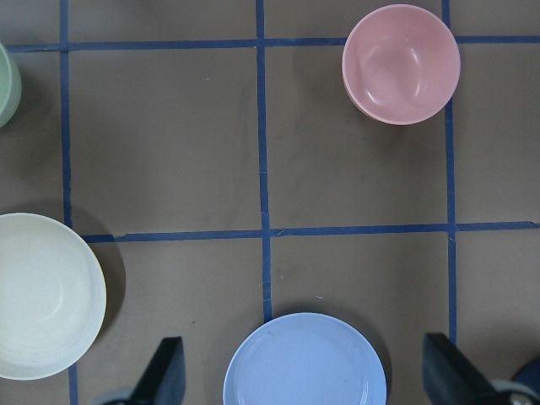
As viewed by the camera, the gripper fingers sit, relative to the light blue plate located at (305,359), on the left.
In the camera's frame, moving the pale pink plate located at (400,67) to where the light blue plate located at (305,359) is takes 12 cm left, 37 cm down and 1 cm forward.
